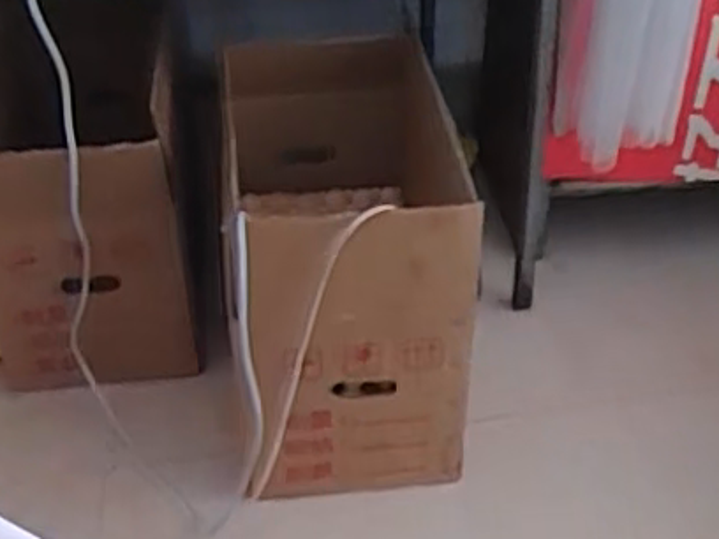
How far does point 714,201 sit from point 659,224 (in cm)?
10.5

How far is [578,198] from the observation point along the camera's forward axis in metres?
1.887

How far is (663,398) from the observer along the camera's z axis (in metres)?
1.642

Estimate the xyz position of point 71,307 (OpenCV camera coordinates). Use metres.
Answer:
(-0.453, 0.060, 1.587)

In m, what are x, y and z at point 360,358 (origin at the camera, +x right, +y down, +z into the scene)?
(0.001, 0.114, 1.302)

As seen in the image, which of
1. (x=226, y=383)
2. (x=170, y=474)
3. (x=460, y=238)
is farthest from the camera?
(x=226, y=383)

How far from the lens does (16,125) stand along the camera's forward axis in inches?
53.49

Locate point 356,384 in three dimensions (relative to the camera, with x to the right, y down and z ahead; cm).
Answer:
(-0.4, 15.3, 134.3)

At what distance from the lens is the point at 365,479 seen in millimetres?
1473

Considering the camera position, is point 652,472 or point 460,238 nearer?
point 460,238

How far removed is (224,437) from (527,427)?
0.493 meters

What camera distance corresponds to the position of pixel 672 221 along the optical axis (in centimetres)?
190.1

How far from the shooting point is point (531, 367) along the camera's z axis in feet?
5.629

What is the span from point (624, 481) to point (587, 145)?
560 millimetres

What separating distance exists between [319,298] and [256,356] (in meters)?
0.140

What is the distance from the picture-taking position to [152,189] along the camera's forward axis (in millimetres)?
1490

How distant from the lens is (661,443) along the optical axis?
5.467 feet

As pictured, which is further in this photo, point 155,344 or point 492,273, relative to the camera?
point 492,273

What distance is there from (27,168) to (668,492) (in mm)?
1139

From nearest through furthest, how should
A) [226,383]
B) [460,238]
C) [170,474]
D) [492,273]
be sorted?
[460,238] < [170,474] < [226,383] < [492,273]

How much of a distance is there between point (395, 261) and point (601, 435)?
0.646 metres

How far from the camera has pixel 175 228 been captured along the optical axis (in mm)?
1531

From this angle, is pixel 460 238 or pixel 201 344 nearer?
pixel 460 238
